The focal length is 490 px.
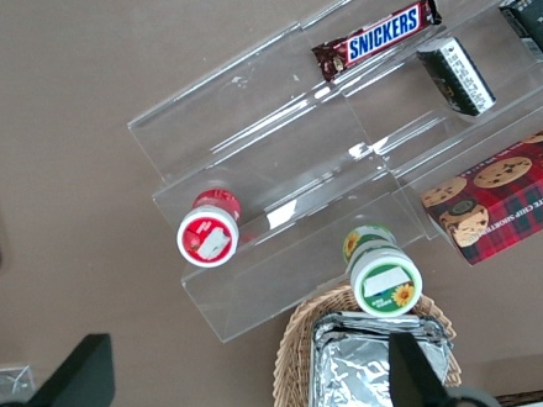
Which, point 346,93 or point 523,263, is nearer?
point 346,93

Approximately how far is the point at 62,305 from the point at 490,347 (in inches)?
22.02

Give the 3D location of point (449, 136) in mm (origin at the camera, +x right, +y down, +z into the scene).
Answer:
(209, -79, 563)

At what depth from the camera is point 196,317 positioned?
0.65 m

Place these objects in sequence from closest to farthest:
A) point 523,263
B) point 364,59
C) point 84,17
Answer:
1. point 364,59
2. point 84,17
3. point 523,263

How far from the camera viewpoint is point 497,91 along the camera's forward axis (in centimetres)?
55.8

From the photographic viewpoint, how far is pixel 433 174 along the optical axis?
0.57 metres

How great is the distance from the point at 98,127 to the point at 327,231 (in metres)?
0.29

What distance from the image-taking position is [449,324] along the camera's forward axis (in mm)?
595

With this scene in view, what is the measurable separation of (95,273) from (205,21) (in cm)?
33.8

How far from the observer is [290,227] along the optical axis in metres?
0.56

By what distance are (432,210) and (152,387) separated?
17.90 inches

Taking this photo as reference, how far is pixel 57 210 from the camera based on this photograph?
0.60 meters

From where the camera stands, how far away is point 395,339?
0.13 m

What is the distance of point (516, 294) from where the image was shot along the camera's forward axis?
630 mm

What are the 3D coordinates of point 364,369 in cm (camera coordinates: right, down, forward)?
(10.8, 19.1, 57.6)

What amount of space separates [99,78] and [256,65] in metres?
0.18

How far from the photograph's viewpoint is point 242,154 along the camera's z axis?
0.57 m

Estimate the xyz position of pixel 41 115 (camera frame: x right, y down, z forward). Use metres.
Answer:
(-0.264, -0.102, 0.568)

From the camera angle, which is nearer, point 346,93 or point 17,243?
point 346,93

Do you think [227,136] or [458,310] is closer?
[227,136]

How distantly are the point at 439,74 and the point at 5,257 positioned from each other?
1.804 ft

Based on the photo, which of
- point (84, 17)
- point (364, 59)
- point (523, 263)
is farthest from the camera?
point (523, 263)
